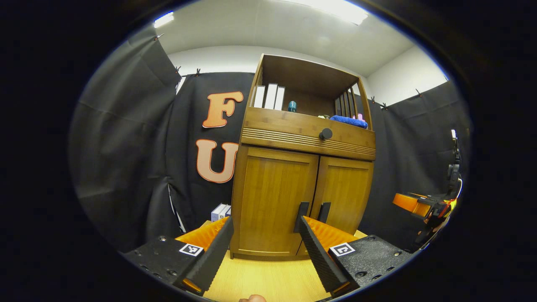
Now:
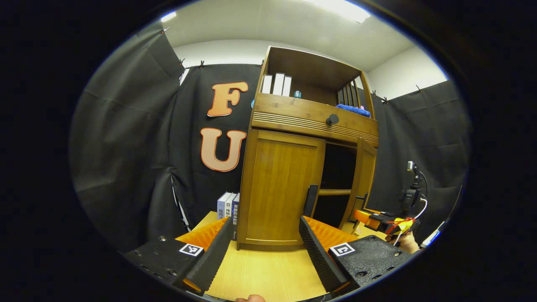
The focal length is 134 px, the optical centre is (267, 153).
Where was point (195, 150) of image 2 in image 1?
[191, 161]
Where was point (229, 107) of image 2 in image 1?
[224, 118]
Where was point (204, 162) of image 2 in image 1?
[200, 173]
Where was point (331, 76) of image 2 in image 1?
[327, 84]
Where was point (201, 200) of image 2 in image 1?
[197, 209]
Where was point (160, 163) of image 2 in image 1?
[157, 173]
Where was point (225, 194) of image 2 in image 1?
[220, 206]
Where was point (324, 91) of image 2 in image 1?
[320, 99]
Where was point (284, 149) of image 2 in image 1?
[274, 166]
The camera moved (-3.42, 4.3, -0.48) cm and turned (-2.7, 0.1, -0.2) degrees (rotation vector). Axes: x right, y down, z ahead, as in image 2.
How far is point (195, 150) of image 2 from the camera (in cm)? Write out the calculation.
Match in image 1: (191, 161)
Lens distortion: too large to triangulate
Depth ≈ 84.2 cm
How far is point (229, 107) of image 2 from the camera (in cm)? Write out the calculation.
Match in image 1: (224, 118)
Lens distortion: too large to triangulate
Depth ≈ 83.8 cm
